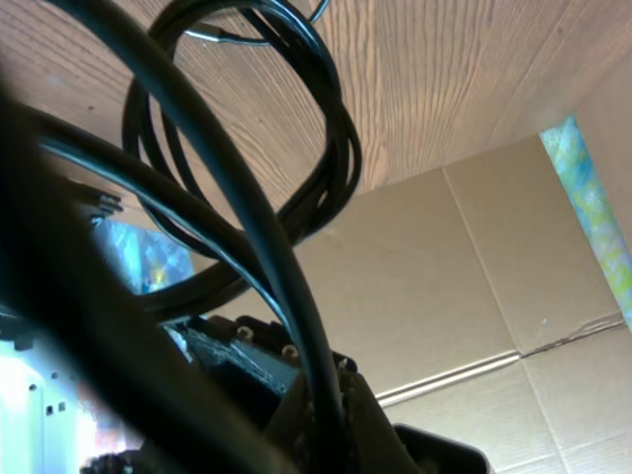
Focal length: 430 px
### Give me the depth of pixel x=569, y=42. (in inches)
20.4 in, roughly.

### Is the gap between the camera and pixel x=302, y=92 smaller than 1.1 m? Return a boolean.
True

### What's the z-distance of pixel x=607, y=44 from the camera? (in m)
It's roughly 0.549 m from the lens.

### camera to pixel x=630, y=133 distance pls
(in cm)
I'd say 67.0 cm.

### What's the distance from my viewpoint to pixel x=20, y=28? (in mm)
Approximately 283 mm.

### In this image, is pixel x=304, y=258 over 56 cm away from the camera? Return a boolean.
True

